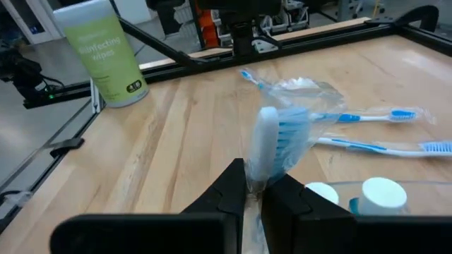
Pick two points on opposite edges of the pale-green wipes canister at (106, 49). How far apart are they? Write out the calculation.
Physical span: about 9.8 cm
Edges: (83, 63), (126, 39)
Span in pixels = sqrt((126 - 83)^2 + (63 - 39)^2) = 49 px
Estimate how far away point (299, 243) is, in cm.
5.6
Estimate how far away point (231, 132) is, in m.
0.36
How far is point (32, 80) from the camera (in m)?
0.61
